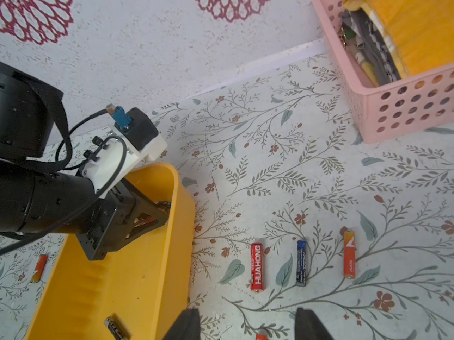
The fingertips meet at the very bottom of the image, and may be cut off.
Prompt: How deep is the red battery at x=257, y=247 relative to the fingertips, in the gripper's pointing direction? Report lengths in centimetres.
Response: Around 14.6 centimetres to go.

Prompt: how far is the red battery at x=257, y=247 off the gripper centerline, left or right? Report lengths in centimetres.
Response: 1.1 centimetres right, roughly.

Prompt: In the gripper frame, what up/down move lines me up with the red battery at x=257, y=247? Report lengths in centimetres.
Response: The TCP, moving up or down in the end effector's frame to center on the red battery at x=257, y=247, needs to go 8.3 centimetres down.

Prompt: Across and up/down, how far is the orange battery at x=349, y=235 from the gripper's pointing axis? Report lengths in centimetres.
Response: To line the gripper up with the orange battery at x=349, y=235 in its own frame, it should move 10.2 centimetres right and 5.7 centimetres down.

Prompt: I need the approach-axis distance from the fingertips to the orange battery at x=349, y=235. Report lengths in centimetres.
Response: Close to 13.2 centimetres.

